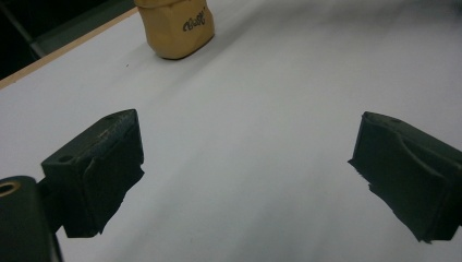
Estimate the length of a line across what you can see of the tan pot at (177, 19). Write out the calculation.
True size ~ 8.0 cm
Opposite edges: (145, 29), (214, 29)
Size in pixels = 214 - 145 = 69 px
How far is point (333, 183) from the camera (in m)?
0.141
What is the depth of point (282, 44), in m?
0.260
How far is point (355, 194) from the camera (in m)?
0.134
